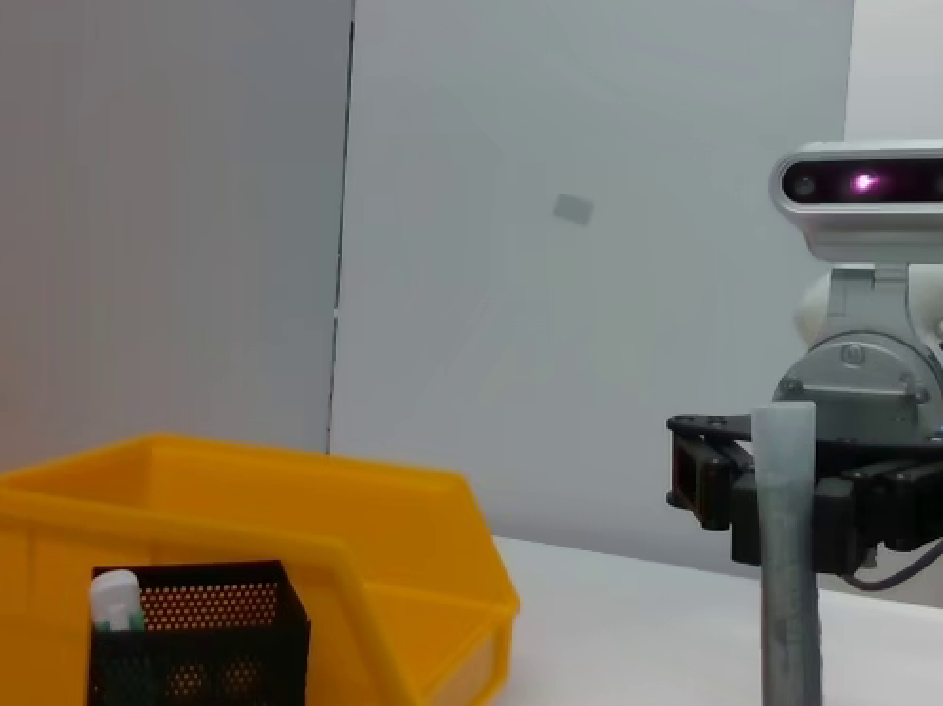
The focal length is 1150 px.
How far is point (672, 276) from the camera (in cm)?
90.1
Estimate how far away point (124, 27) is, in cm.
69.6
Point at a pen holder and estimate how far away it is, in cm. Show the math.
Position in the image: (200, 636)
Endpoints: (90, 634), (310, 634)
Span in pixels = 310 − 90 = 220 px
True span ≈ 7.1 cm
Distance = focal length × true span ÷ span in pixels = 1150 × 7.1 ÷ 220 = 37.1 cm
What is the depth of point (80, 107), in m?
0.664
